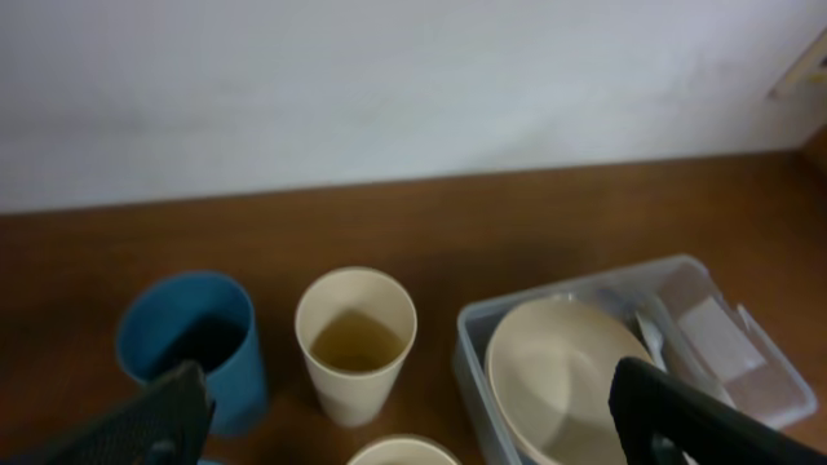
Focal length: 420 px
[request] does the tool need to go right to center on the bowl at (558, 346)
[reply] yes
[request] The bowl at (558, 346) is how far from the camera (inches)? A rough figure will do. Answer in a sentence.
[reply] The photo places the bowl at (558, 346) at a depth of 18in.
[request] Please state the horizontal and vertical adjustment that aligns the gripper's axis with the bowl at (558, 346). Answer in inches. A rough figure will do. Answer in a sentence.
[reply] The sideways and vertical offset from the gripper's axis to the bowl at (558, 346) is 6in to the right and 10in down.
